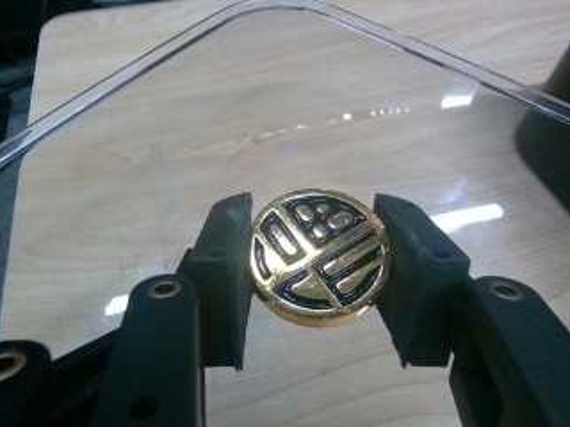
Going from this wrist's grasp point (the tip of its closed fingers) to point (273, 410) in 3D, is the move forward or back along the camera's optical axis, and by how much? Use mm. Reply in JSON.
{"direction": "forward", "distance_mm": 40}

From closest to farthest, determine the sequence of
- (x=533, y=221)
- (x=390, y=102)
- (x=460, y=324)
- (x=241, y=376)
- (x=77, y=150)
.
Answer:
1. (x=460, y=324)
2. (x=241, y=376)
3. (x=533, y=221)
4. (x=77, y=150)
5. (x=390, y=102)

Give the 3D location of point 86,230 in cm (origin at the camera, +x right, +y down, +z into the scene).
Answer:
(-10.6, 0.9, 20.2)

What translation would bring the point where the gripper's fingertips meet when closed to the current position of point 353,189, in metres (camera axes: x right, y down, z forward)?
(0.032, -0.021, 0.108)

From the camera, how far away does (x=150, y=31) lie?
32.2 cm

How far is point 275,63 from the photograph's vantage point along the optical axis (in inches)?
11.62

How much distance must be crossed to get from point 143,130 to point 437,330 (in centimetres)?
22.3

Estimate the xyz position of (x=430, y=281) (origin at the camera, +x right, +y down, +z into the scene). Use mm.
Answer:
(28, 13, 76)

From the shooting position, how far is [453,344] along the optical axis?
0.077m

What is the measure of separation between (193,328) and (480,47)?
0.342 m

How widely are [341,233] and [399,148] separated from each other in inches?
6.57

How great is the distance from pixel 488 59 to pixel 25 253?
342 millimetres

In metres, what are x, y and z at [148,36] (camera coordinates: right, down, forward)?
(-0.113, -0.147, 0.317)

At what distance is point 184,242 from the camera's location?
7.83 inches

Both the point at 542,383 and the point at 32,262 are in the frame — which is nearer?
the point at 542,383

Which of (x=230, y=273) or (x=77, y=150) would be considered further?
(x=77, y=150)

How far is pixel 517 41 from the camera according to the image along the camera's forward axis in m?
0.319

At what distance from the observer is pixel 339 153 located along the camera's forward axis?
0.239 m

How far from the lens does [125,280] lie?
186 millimetres

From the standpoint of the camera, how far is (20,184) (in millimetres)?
221

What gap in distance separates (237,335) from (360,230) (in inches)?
1.48

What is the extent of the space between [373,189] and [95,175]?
6.41 inches

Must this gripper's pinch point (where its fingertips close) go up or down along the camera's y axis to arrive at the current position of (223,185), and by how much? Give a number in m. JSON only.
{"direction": "up", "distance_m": 0.023}

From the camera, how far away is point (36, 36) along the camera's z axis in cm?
124.0

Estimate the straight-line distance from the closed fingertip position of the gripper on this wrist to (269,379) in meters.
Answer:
0.079

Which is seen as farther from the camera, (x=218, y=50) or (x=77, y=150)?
(x=218, y=50)

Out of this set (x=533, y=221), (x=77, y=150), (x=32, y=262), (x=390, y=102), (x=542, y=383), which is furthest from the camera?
(x=390, y=102)
